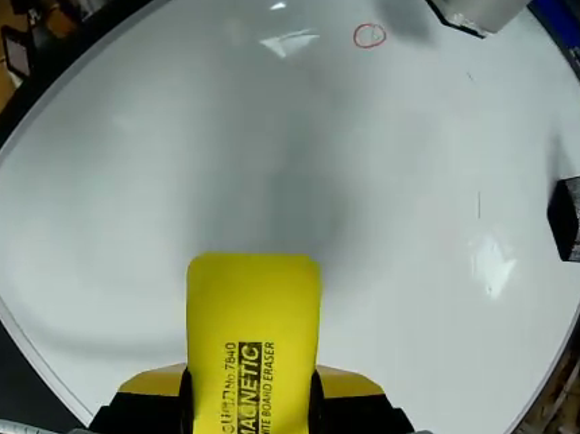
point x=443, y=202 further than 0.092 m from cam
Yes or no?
yes
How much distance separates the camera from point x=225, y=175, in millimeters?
170 mm, roughly.
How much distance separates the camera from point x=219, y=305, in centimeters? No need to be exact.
It's 9 cm away.
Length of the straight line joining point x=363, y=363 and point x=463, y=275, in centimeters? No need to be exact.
Roughly 10 cm.
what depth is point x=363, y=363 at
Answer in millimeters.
It's roughly 171 mm from the lens.
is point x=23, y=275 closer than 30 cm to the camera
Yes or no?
yes
